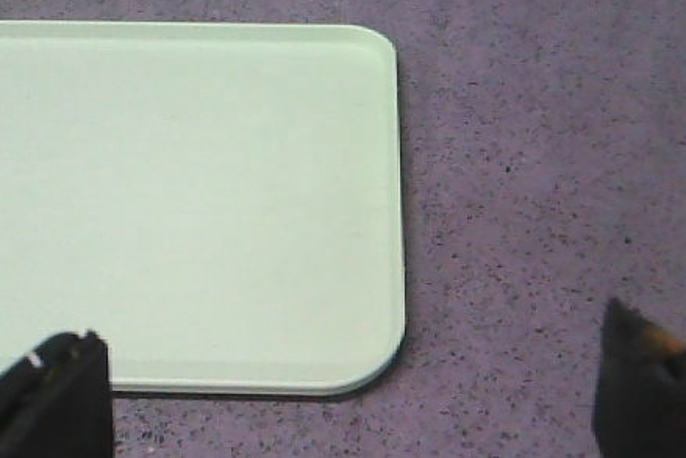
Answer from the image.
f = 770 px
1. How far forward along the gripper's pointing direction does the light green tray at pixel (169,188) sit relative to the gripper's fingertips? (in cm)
26.1
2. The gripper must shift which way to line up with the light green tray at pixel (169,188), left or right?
left
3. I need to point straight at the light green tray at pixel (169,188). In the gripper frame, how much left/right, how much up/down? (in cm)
left by 8.7, down by 7.3
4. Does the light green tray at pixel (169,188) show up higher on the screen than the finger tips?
yes
